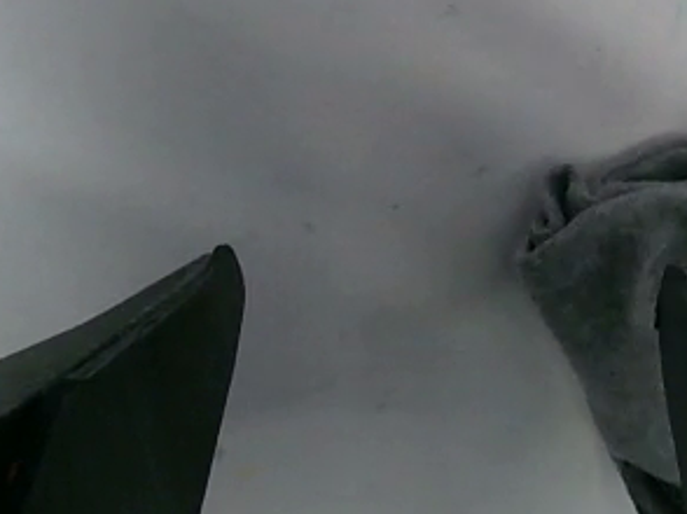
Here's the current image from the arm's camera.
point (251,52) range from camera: 15.9 cm
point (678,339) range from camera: 12.8 cm
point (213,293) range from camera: 13.7 cm
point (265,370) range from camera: 18.8 cm
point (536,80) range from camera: 17.6 cm
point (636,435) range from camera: 20.0 cm
